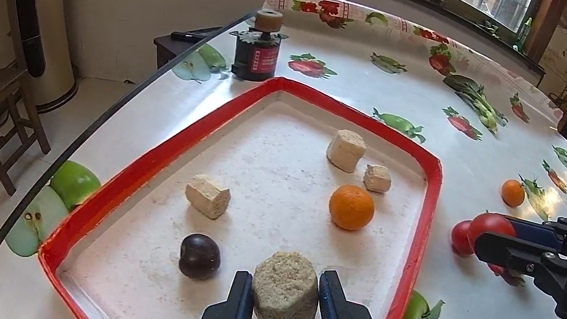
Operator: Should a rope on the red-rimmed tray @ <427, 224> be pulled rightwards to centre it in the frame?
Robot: No.
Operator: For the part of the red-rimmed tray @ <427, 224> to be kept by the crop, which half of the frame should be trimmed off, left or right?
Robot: Left.
